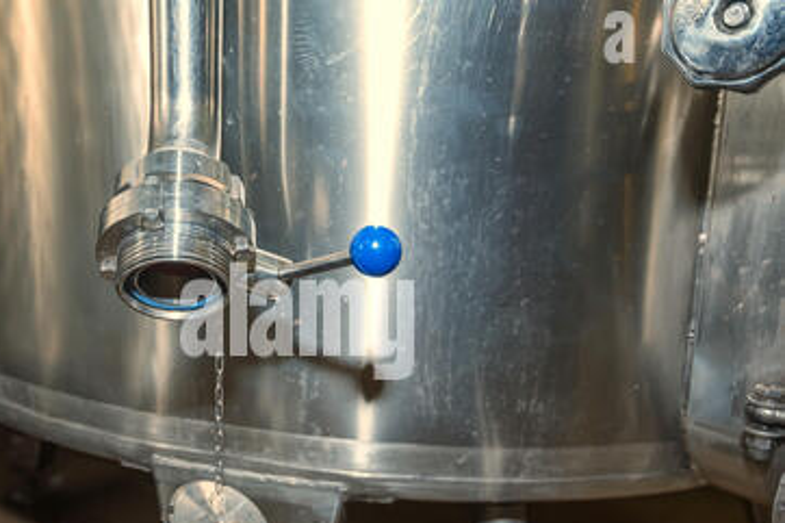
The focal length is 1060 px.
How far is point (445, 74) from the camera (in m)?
0.828
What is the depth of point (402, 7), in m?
0.817
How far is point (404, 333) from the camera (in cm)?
87.8
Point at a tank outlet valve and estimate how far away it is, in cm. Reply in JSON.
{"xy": [204, 239], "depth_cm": 74.4}
